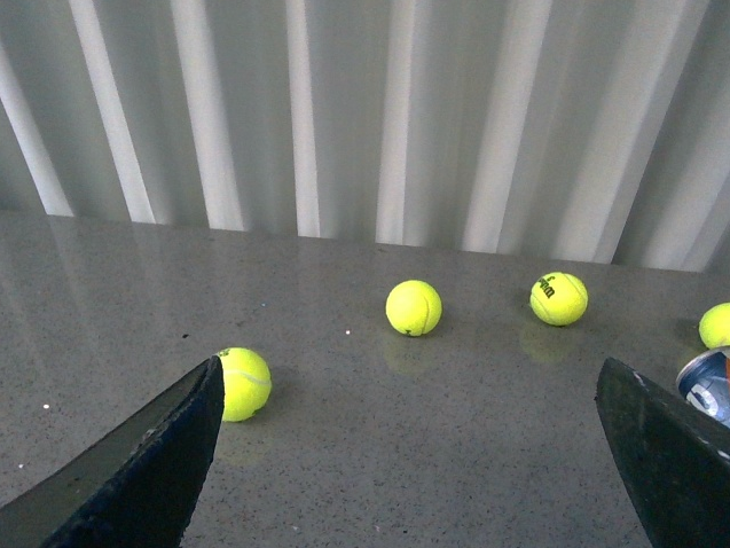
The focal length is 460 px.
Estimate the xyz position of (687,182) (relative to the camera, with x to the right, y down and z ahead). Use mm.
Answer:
(474, -134, 668)

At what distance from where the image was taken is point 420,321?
20.98 inches

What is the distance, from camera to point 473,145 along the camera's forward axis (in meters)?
0.676

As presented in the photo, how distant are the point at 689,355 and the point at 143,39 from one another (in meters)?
0.831

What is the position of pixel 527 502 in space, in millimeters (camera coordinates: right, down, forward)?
(133, 187, 370)

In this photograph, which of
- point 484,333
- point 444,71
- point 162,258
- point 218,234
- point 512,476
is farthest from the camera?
point 218,234

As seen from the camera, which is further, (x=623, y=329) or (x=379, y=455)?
(x=623, y=329)

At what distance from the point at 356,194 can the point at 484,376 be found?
36.3cm

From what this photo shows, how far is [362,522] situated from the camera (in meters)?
0.349

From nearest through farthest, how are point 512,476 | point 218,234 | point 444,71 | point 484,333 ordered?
point 512,476
point 484,333
point 444,71
point 218,234

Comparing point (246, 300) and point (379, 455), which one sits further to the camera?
point (246, 300)

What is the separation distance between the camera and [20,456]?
38.1 centimetres

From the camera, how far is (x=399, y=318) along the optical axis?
53.7 cm

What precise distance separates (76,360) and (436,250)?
1.728 ft

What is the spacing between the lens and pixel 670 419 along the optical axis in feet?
0.255

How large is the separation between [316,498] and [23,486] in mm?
232

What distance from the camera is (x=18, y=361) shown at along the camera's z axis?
18.88 inches

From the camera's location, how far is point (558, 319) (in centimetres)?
57.1

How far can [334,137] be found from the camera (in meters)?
0.684

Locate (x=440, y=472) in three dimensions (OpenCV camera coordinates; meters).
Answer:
(0.065, 0.171, 0.390)

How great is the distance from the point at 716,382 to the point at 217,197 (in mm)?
686

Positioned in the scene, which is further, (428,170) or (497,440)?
(428,170)

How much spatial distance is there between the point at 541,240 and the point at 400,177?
0.838 ft
